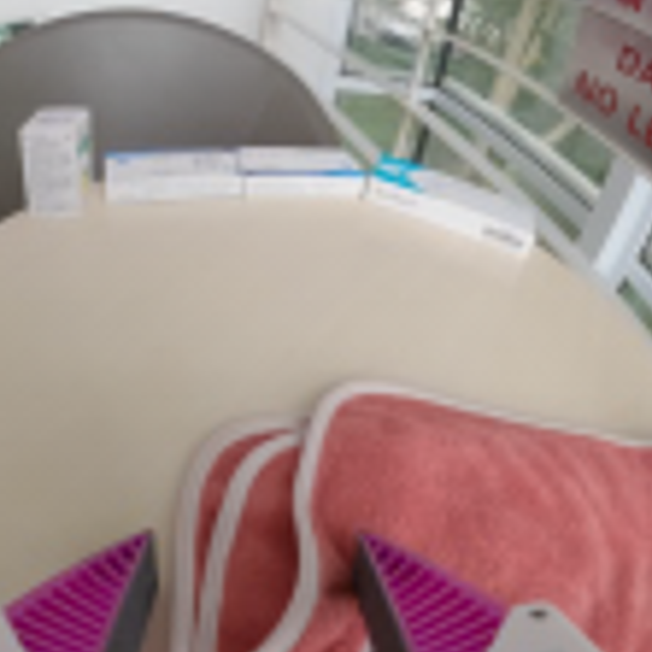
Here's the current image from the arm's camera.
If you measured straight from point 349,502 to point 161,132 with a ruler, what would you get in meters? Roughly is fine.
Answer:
Somewhere around 0.91 meters.
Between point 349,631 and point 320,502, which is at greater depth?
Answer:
I'd go with point 320,502.
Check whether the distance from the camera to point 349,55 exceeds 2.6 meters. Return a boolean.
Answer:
False
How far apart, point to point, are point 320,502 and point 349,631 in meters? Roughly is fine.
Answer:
About 0.06 meters apart.
